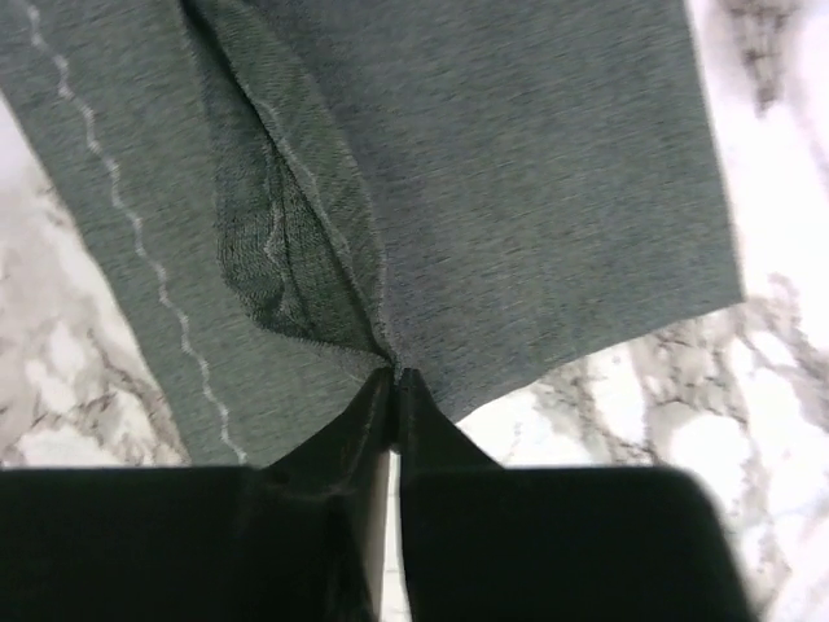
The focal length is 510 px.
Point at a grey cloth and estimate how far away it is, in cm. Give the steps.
Location: (464, 191)
Endpoints: (82, 231), (729, 231)
Size in the image = 729 - 82 = 647 px
Physical size: about 29.0 cm
Depth = focal length * physical size / size in the image = 510 * 29.0 / 647 = 22.9 cm
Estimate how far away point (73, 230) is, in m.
0.21
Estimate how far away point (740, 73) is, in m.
0.22
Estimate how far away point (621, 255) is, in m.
0.23
